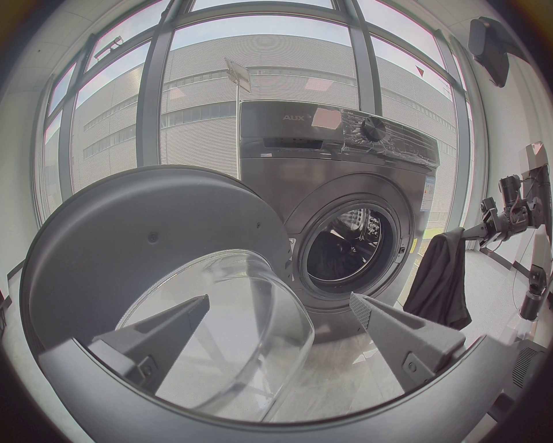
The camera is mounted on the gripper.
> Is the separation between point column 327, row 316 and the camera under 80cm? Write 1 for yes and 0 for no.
1
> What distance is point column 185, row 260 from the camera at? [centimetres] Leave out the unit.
11.5
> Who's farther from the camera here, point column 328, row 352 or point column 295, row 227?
point column 328, row 352
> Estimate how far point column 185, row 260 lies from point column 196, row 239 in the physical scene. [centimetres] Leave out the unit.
2.1
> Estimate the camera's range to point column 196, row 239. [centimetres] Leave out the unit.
12.3
